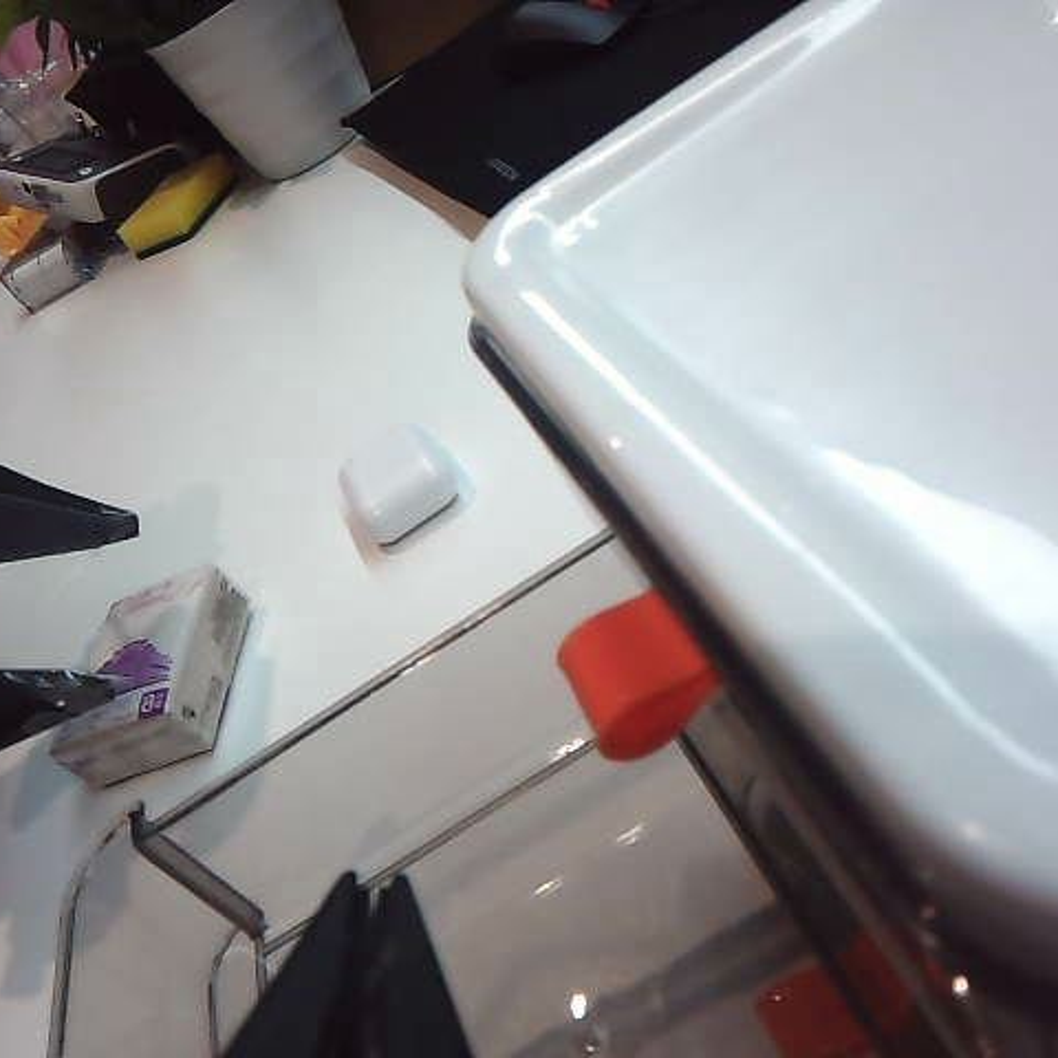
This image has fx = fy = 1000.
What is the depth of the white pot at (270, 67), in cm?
82.0
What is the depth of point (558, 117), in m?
0.569
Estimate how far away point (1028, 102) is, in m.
0.105
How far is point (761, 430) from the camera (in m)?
0.090
